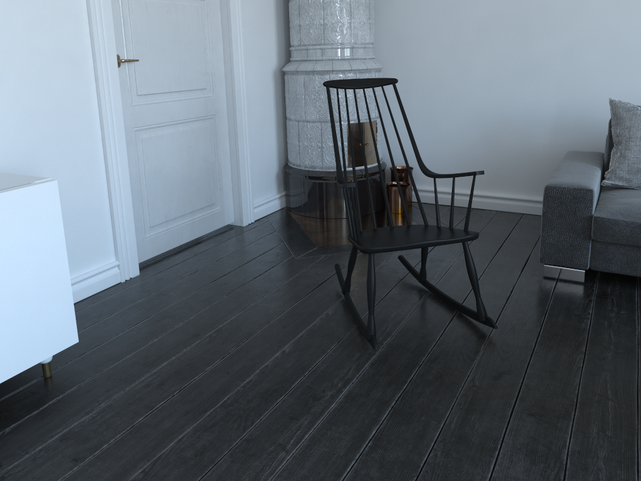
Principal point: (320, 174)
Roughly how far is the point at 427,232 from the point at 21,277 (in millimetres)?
1567

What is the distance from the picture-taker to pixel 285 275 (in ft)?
9.50

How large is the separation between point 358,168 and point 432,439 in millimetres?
2362

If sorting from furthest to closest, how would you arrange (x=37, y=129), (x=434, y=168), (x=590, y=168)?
(x=434, y=168), (x=590, y=168), (x=37, y=129)

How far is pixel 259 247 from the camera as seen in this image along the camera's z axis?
10.9ft

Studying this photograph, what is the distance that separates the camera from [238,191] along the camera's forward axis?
12.2 feet

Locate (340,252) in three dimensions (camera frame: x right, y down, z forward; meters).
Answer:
(0.12, 0.45, 3.21)

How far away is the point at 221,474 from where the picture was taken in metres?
1.52

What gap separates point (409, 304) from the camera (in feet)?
8.25

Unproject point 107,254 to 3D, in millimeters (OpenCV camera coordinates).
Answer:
(-1082, 406, 2806)

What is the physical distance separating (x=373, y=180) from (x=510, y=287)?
145cm

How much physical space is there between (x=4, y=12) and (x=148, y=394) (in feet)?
5.33

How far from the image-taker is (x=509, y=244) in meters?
3.26

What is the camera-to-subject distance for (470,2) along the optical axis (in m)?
3.77

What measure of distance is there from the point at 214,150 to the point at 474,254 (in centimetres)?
172

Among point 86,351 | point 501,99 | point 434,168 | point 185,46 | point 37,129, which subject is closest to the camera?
point 86,351

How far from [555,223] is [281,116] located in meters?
2.13

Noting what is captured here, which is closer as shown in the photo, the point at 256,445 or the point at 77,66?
the point at 256,445

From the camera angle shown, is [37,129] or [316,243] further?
[316,243]

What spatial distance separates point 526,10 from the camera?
361 cm

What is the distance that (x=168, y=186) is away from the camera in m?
3.21

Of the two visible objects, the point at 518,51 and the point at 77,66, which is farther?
the point at 518,51

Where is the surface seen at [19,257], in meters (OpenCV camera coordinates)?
(-0.98, 0.27, 1.80)
